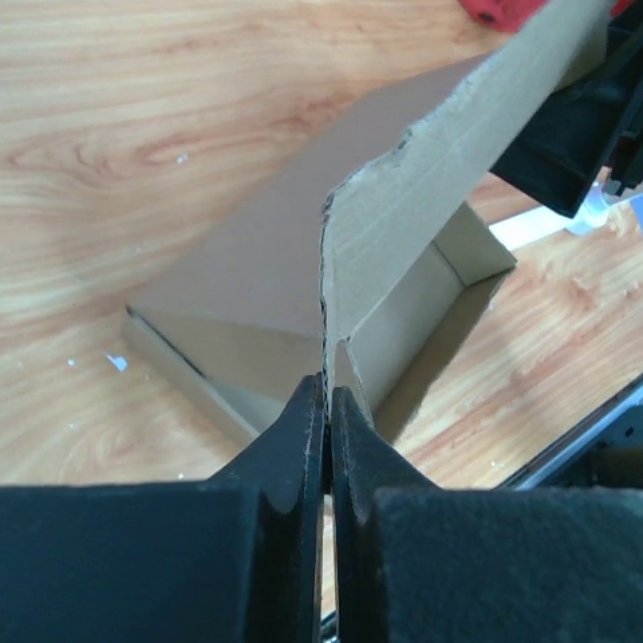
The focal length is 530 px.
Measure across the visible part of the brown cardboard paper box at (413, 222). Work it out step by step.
True span ≈ 19.9 cm
Edge pixels: (331, 127), (486, 305)
Span in the image = √((486 - 331)² + (305 - 127)²) = 236 px
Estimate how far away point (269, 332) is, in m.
0.209
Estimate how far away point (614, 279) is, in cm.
60.3
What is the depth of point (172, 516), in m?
0.033
